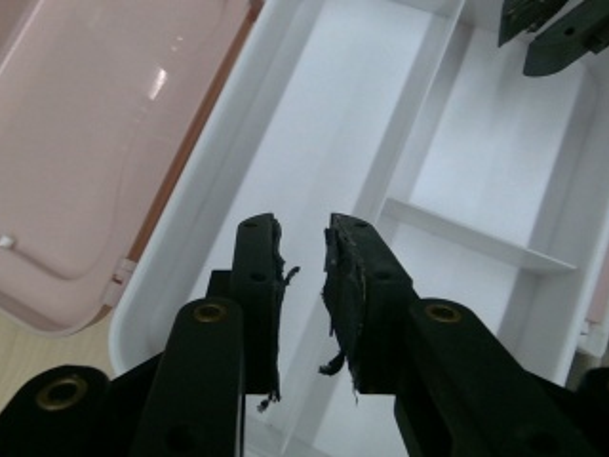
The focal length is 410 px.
Q1. Please report the distance between the lens and the tray at (177, 237).
A) 32.5 centimetres B) 9.4 centimetres C) 5.0 centimetres D) 17.4 centimetres
A1. D)

Q2. Between the tray at (177, 237) and the lid at (54, 143), how far is it?
A) 15.7 centimetres B) 10.5 centimetres
A2. B)

Q3. Which is further off, the spot at pixel (193, 79) or the spot at pixel (65, 393)?
A) the spot at pixel (193, 79) B) the spot at pixel (65, 393)
A3. A)

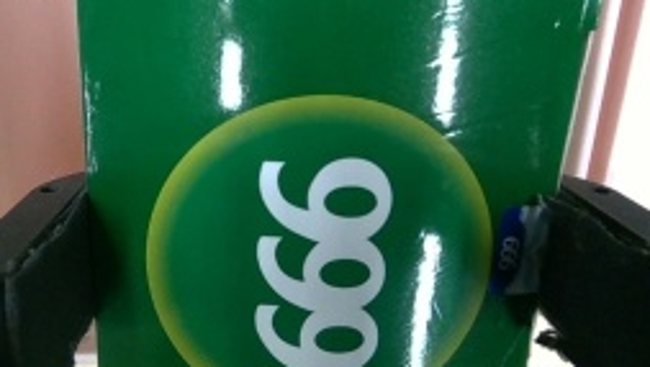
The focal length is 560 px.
Q4. Please report the distance between the lens and the spot at pixel (610, 21).
A) 14.4 centimetres B) 8.1 centimetres
A4. A)

Q5. Between the spot at pixel (425, 127) and the green carton at (325, 216), how far is it (centimetres)?
A5. 1.9 centimetres

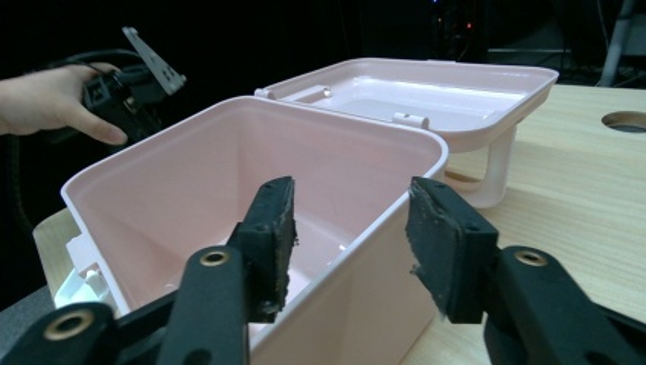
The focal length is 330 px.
Q6. Please report the distance between the lens and the open pink box at (229, 175).
A) 21.0 centimetres B) 31.6 centimetres C) 47.5 centimetres D) 71.6 centimetres
A6. B)

Q7. Between the open pink box at (229, 175) and the spot at pixel (322, 225), how far is it?
A) 10.0 centimetres B) 15.9 centimetres
A7. A)

